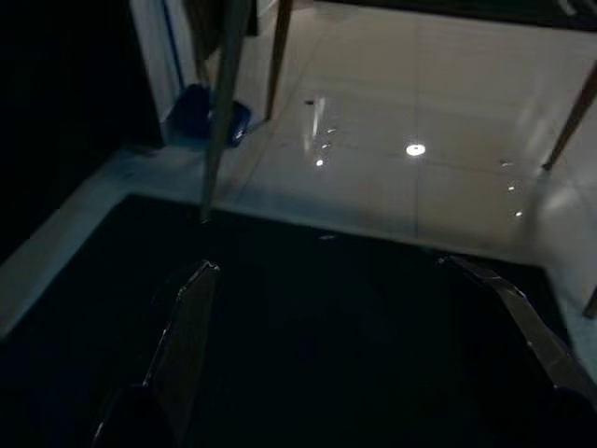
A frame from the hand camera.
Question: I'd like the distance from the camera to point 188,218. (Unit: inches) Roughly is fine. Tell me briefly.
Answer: Approximately 45 in.

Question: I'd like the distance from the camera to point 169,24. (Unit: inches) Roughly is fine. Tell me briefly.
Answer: Approximately 49 in.

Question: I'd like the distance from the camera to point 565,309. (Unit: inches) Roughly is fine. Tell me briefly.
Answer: Approximately 39 in.

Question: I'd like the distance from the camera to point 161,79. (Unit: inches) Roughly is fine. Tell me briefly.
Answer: Approximately 50 in.

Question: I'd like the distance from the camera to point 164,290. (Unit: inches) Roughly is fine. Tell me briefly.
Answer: Approximately 4 in.

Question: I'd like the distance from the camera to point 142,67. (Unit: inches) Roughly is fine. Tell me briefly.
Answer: Approximately 46 in.

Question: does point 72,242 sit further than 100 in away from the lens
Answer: No

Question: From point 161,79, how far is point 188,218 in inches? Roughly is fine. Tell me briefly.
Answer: Around 20 in.

